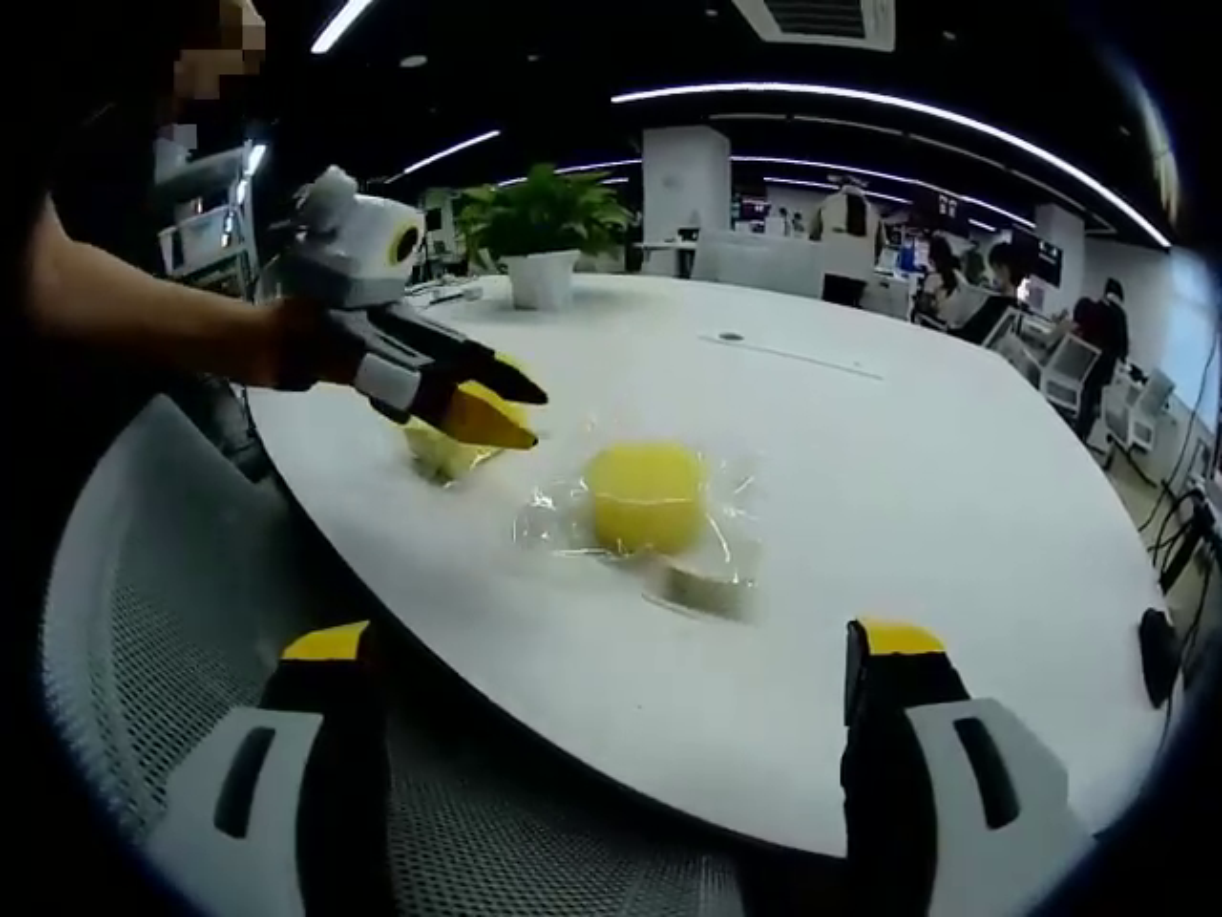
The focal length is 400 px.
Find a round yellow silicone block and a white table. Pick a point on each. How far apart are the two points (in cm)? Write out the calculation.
Round yellow silicone block: at (648, 493), depth ≈ 23.1 cm
White table: at (917, 535), depth ≈ 22.9 cm
Offset in the image plane ≈ 20.6 cm
Depth offset = 23.1 - 22.9 = 0.2 cm
Distance = √(offset in the image plane² + depth offset²) = √(20.6² + 0.2²) = 20.6 cm
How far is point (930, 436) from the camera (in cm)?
34.4
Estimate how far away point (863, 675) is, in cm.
7.0
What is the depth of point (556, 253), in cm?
75.2
